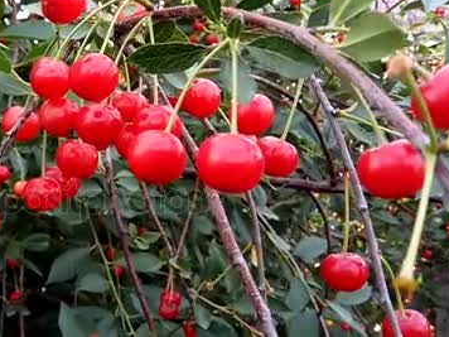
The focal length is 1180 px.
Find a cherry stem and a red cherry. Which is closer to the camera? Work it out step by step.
Cherry stem: at (419, 216), depth ≈ 26.1 cm
Red cherry: at (391, 171), depth ≈ 32.9 cm
Compare the depths: 26.1 < 32.9
Closer to the camera: cherry stem
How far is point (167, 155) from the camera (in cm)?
35.8
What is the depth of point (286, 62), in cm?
35.3
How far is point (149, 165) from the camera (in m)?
0.359
